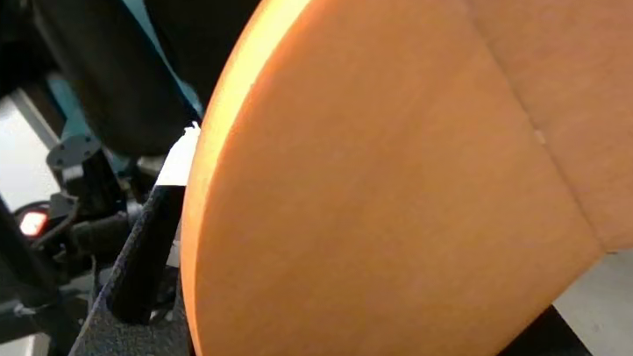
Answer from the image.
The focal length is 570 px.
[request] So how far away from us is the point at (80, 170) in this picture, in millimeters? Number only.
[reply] 499
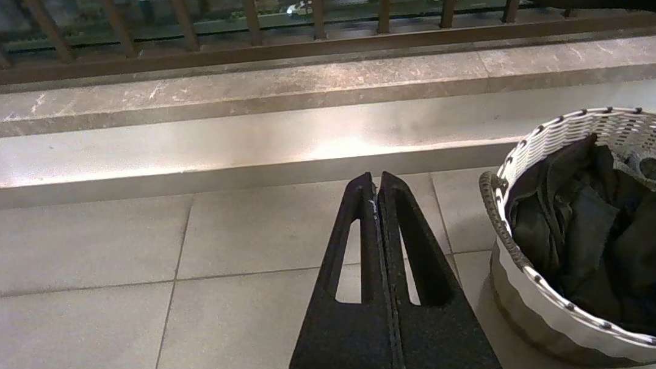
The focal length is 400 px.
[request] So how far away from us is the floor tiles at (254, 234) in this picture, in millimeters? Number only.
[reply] 876
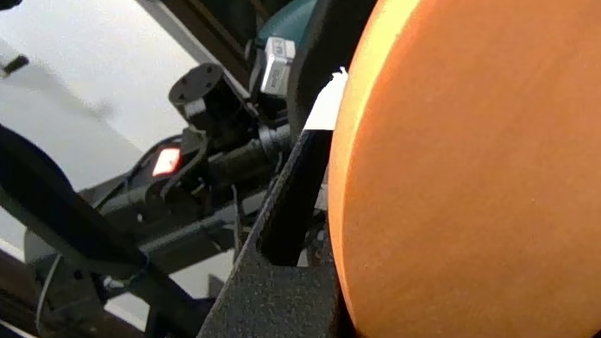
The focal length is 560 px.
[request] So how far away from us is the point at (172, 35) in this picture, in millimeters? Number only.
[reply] 1506
